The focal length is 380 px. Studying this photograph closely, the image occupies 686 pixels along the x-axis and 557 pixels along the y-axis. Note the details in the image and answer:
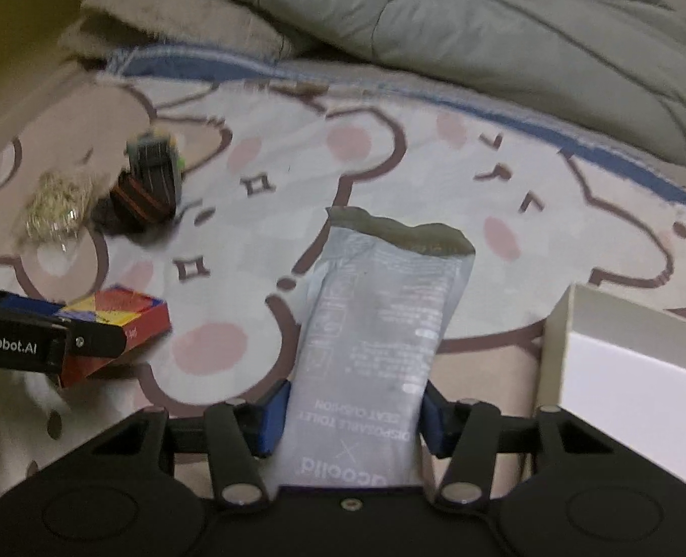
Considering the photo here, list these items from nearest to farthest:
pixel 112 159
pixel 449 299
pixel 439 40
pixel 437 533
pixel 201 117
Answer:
pixel 437 533 → pixel 449 299 → pixel 112 159 → pixel 201 117 → pixel 439 40

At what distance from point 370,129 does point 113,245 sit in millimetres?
271

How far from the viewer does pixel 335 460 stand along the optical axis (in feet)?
0.353

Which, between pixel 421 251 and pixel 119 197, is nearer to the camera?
pixel 421 251

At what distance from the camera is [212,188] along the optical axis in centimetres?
33.6

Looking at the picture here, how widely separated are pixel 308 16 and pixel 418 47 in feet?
0.568

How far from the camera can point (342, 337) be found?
0.446ft

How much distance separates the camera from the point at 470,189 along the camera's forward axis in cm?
31.9

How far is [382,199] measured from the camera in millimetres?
315

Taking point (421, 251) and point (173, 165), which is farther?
point (173, 165)

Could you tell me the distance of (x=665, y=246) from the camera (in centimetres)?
29.6

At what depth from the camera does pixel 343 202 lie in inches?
12.36

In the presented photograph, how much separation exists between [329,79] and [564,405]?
0.513m

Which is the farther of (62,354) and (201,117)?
(201,117)

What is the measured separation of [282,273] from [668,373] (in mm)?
324

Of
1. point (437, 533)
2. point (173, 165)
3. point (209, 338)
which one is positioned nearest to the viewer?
point (437, 533)

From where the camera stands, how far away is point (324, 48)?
0.581 m

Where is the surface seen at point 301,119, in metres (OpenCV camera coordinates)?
(-0.045, -0.170, 0.376)

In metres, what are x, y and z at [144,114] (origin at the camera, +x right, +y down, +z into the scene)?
(-0.261, -0.217, 0.410)

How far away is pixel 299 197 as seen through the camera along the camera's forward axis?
1.053ft

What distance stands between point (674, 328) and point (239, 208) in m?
0.371

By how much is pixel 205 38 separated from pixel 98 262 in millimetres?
395

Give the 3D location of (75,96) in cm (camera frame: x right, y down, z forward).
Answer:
(-41.8, -28.8, 42.4)
